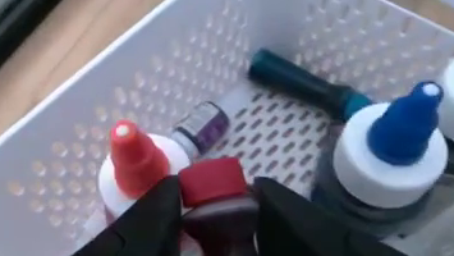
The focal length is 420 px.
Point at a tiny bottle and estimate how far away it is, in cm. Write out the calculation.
Location: (380, 168)
Endpoints: (346, 123), (434, 182)
Size in the image = √((434 - 346)² + (182 - 123)²) = 106 px
Physical size ≈ 2.7 cm
Depth = focal length · physical size / size in the image = 420 · 2.7 / 106 = 10.7 cm
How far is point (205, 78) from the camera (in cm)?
21.9
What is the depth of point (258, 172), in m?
0.21
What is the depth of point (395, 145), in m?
0.10
